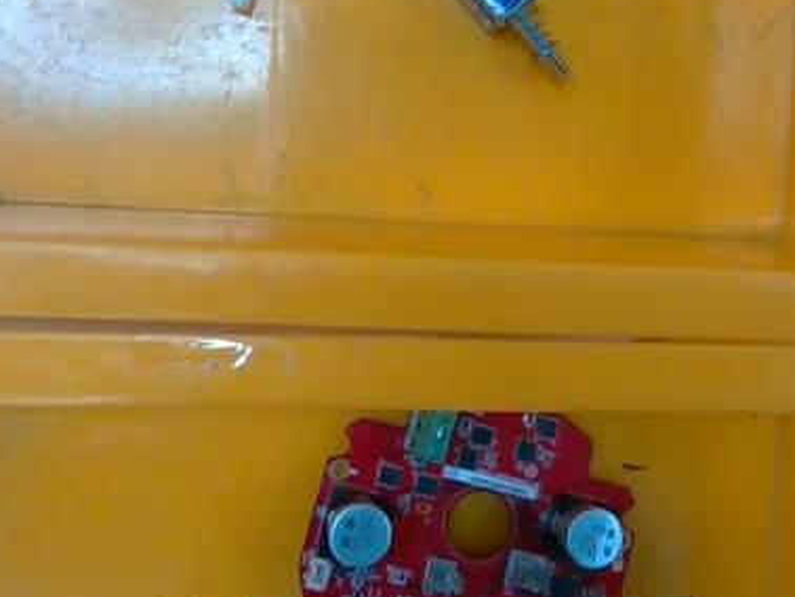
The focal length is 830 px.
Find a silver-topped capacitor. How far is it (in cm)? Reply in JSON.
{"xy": [350, 532], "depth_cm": 20.7}
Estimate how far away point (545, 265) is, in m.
0.170
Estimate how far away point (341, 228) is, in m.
0.222
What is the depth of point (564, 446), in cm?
23.7
